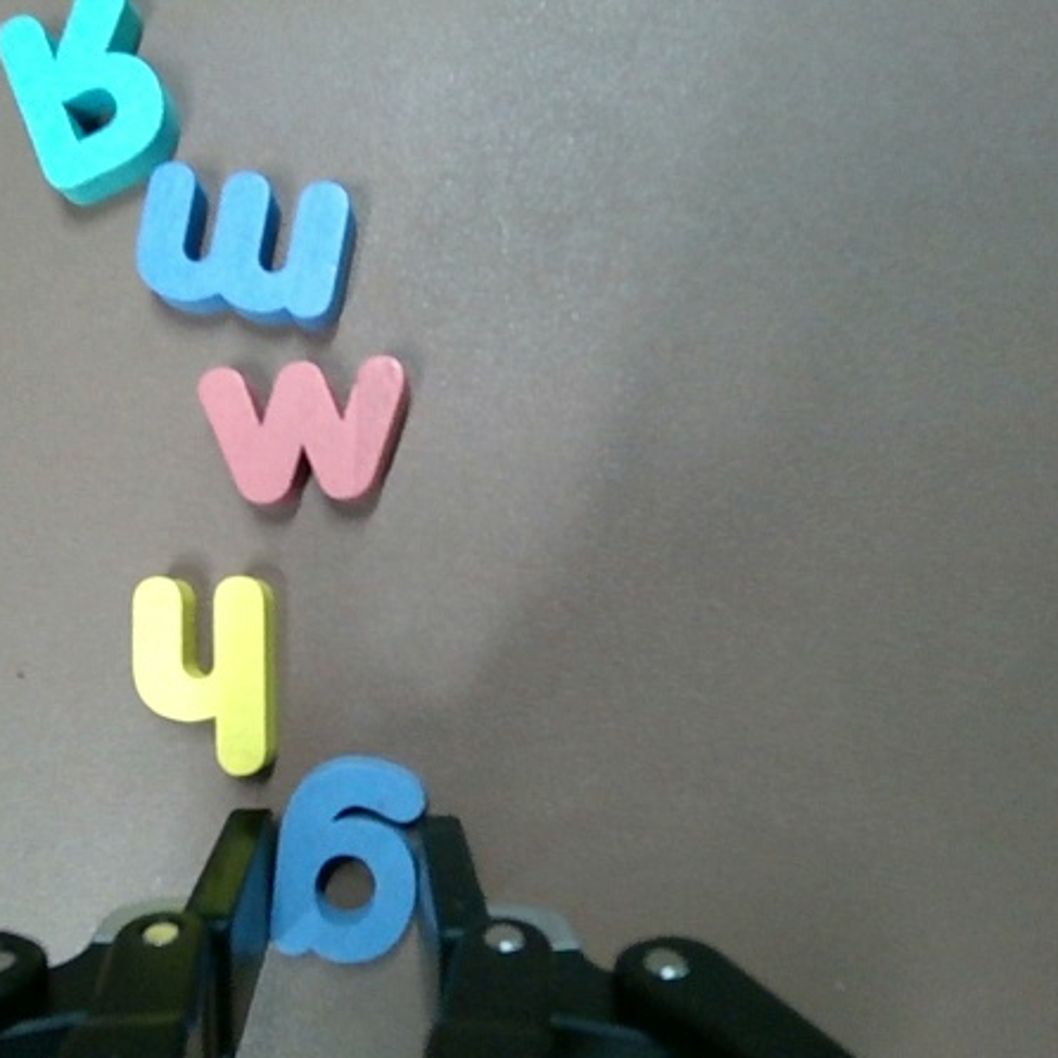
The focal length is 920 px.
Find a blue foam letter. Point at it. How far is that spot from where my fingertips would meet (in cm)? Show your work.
Where the fingertips would meet: pixel (345, 893), depth ≈ 16.4 cm
Blue foam letter: pixel (93, 103), depth ≈ 16.7 cm
Ahead = object depth − fingertip depth = 16.7 − 16.4 = 0.3 cm
Right of the fingertips ≈ -4.6 cm
Down from the fingertips ≈ -14.3 cm
Distance = √(ahead² + right² + down²) = √(0.3² + (-4.6)² + (-14.3)²) = 15.0 cm
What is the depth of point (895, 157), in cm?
15.4
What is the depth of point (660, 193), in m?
0.158
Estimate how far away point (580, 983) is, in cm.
11.6
